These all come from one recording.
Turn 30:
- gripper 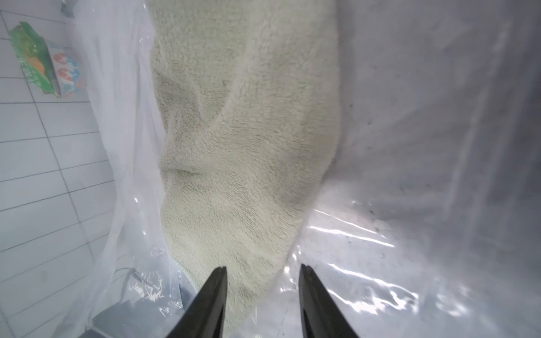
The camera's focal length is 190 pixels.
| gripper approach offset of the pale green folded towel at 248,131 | 2in |
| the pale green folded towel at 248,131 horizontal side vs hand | Left |
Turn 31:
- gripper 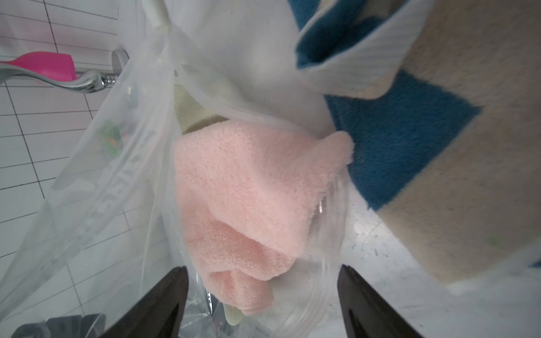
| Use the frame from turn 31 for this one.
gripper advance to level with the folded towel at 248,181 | 3in |
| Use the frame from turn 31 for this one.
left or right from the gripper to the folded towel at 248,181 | Left |
